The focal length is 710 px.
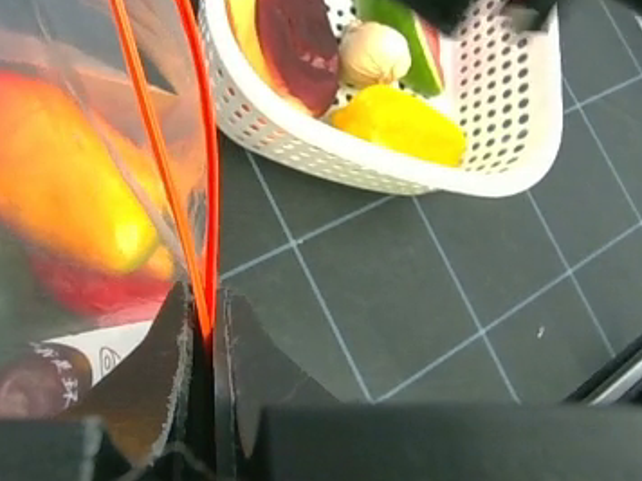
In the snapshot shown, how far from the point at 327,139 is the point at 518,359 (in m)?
0.23

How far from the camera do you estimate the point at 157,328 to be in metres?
0.11

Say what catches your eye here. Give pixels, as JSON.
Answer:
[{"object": "red-orange zipper", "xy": [159, 83]}]

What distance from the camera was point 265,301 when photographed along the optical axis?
0.42m

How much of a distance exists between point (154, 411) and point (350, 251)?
0.38m

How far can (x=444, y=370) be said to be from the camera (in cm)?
47.1

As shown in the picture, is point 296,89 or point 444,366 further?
point 444,366

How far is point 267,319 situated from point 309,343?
1.17 inches

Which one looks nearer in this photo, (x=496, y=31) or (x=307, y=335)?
(x=307, y=335)

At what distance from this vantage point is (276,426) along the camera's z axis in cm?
3.5

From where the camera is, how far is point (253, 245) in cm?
42.1

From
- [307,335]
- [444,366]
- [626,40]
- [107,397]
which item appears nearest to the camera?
[107,397]

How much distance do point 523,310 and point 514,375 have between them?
4.8 cm

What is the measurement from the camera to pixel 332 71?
456mm

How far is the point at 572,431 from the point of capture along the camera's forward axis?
36 millimetres

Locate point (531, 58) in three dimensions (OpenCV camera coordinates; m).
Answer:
(0.138, -0.121, 0.487)

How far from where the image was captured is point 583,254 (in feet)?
1.86

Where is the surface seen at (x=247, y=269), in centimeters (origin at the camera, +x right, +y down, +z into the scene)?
(-4.3, 1.7, 41.5)
